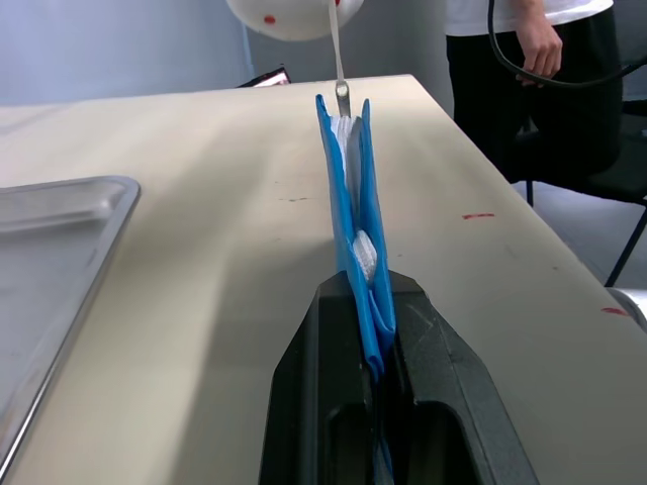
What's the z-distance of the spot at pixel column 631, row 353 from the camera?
6.3 in
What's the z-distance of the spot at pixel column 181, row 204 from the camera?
12.3 in
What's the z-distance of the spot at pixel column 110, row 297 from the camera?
8.7 in
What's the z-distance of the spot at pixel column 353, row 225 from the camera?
3.6 in
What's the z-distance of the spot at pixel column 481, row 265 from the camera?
8.5 in
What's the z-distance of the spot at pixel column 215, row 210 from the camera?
11.7 in
